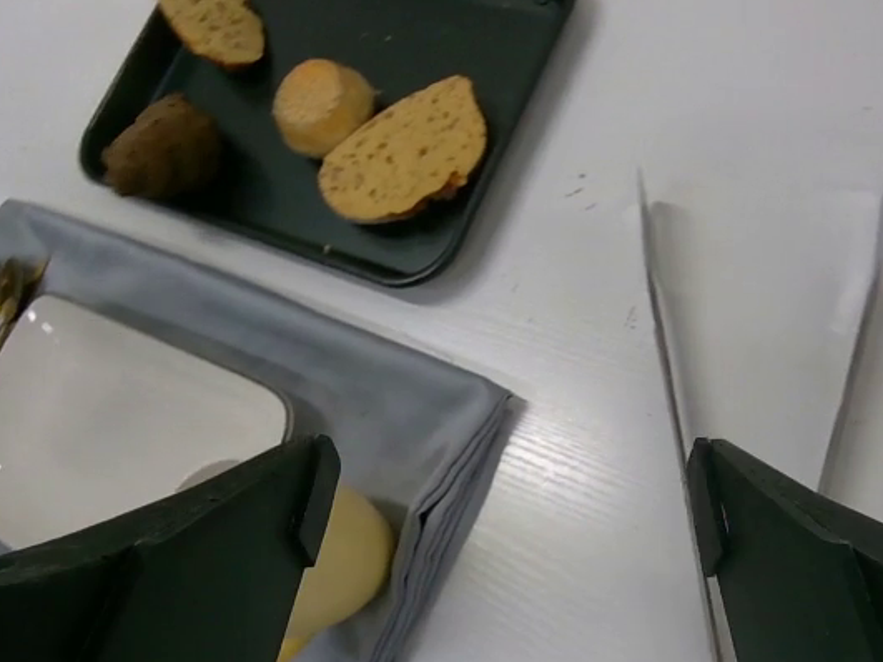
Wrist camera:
What is the fingertip distance to the white plate located at (105,414), in centimetres? Digits only. Answer: 38.1
What is the fingertip distance to the slice located at (414,155), in centimetres? Digits only. Answer: 29.4
What is the fingertip distance to the black tray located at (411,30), in centimetres? Digits only. Answer: 40.6
